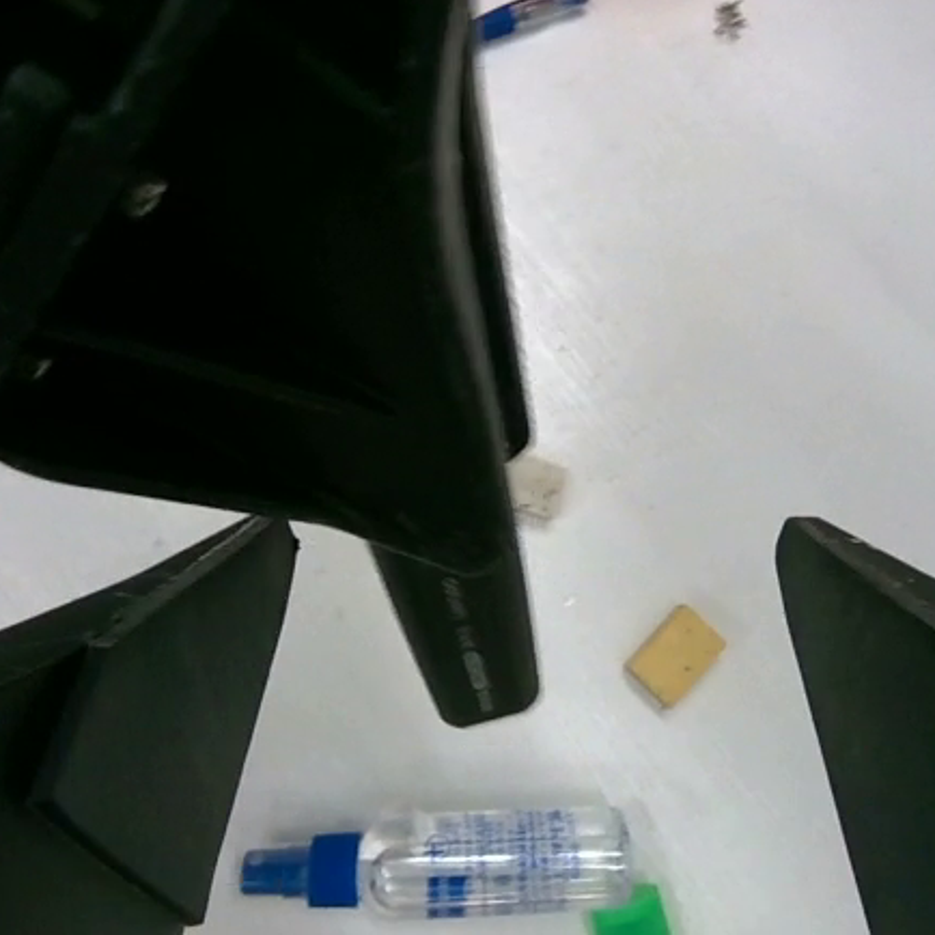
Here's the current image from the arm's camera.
Input: how far do the fingers have to go forward to get to the blue pen @ x=559, y=3
(A) 20.4 centimeters (B) 30.0 centimeters
Output: B
Input: Need to know: does aligning with the blue pen @ x=559, y=3 require a leftward move of the jaws?
(A) Yes (B) No
Output: B
